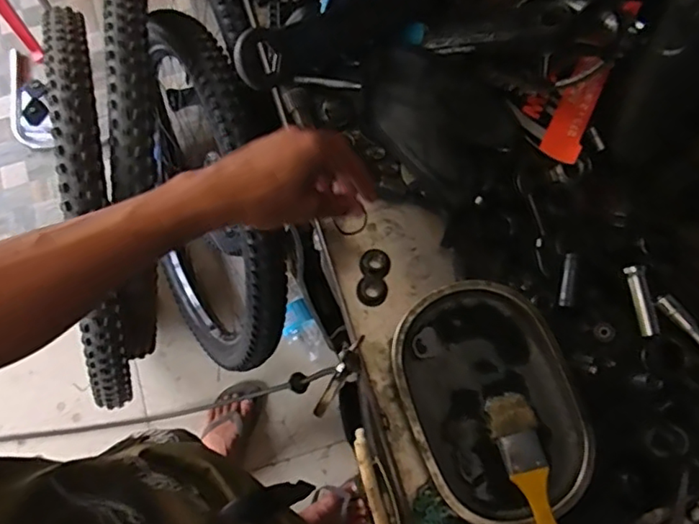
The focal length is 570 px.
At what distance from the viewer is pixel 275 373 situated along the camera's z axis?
1384mm

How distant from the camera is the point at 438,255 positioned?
1.940ft

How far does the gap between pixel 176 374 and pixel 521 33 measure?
114.6cm

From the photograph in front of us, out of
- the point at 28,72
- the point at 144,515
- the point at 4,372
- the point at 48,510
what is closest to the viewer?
the point at 48,510

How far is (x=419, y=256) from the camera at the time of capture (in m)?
0.593

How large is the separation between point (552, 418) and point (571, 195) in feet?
0.760

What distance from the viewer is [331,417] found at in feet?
4.439

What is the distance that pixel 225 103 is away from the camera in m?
0.853

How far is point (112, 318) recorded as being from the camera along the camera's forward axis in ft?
2.745

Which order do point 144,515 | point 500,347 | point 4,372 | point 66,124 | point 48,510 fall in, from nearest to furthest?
1. point 48,510
2. point 144,515
3. point 500,347
4. point 66,124
5. point 4,372

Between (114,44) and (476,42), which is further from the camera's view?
(114,44)

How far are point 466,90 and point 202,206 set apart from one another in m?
0.323

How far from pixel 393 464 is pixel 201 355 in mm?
970

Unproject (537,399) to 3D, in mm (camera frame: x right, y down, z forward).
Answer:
(179, 131, 545)

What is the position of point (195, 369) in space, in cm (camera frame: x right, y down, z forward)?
(-37.6, 26.3, 140.1)

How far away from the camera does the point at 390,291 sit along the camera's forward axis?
22.81 inches

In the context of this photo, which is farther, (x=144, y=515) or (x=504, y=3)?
(x=504, y=3)

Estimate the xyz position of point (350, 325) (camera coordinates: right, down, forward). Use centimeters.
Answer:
(0.1, 6.3, 56.5)

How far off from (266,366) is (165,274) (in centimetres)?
34.3

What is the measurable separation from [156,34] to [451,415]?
880mm

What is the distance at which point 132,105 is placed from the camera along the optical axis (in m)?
0.801

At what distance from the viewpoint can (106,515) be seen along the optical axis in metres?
0.334

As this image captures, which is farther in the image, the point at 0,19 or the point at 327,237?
the point at 0,19
